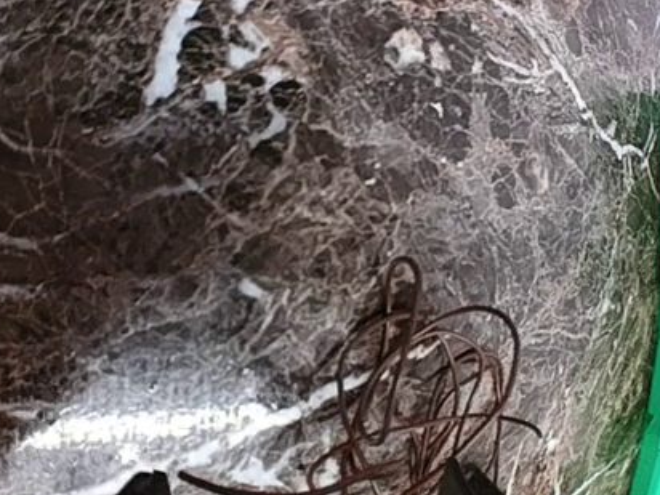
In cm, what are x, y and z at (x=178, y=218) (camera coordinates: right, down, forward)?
(-3.4, -0.6, 12.0)

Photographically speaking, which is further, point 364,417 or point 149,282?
point 364,417

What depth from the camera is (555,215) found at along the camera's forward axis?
22.4 centimetres

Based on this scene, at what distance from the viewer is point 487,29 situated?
0.176 metres

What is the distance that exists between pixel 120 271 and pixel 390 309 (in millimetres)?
84

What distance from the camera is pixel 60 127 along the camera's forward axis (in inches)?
3.92

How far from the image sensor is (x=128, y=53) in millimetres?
105

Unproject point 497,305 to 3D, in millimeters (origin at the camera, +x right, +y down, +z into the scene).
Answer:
(65, 23, 206)

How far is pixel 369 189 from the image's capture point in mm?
154

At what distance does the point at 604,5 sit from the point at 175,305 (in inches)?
9.63

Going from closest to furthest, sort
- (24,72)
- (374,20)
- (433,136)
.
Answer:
1. (24,72)
2. (374,20)
3. (433,136)

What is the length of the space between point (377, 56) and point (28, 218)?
10.1 centimetres

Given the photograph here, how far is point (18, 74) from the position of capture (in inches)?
3.62

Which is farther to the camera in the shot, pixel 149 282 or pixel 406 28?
pixel 406 28

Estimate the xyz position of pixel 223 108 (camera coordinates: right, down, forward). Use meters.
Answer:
(-0.024, -0.032, 0.122)

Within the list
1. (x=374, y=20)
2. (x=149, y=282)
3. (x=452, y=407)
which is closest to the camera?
(x=149, y=282)

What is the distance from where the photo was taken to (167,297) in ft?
0.400

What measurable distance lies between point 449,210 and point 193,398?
100 mm

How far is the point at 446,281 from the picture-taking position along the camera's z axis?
183mm

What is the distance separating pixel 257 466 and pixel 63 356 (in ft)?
0.216

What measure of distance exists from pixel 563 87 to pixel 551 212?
5.4cm

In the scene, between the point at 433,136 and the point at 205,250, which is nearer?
the point at 205,250

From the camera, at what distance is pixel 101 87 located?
0.104 metres
